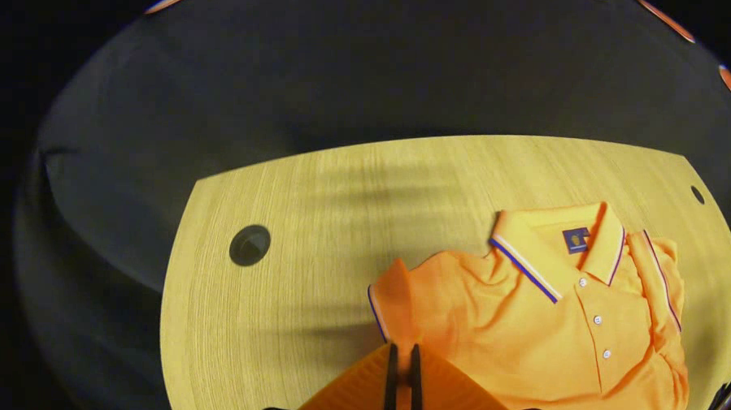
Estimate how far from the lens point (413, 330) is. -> 14 cm
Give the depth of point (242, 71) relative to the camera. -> 24 cm
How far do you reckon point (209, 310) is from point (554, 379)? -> 37 cm
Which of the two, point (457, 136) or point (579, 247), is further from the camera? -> point (457, 136)
